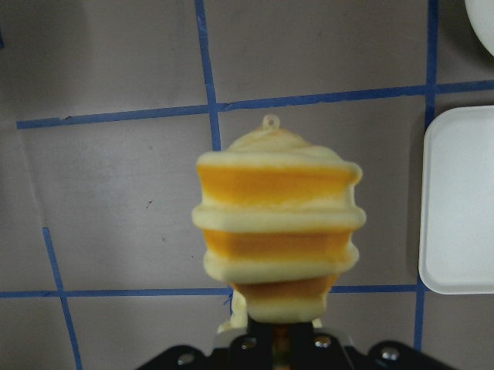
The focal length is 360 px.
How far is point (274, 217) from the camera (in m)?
0.119
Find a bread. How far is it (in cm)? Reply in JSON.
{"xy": [275, 238], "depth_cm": 12.0}
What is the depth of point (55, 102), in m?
0.431
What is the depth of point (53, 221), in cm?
47.8
